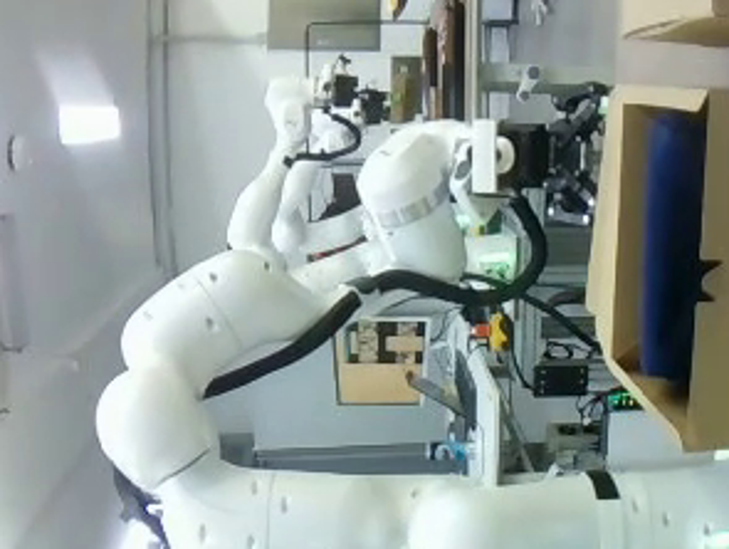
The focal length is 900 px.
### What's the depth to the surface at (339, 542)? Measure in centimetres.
84.0 cm

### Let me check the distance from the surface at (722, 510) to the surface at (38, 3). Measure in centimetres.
349.3 cm

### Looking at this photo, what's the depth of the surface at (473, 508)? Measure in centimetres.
80.9 cm

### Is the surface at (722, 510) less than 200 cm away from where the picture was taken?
yes

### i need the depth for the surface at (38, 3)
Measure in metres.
3.498 m

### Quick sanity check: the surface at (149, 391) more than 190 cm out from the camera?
no

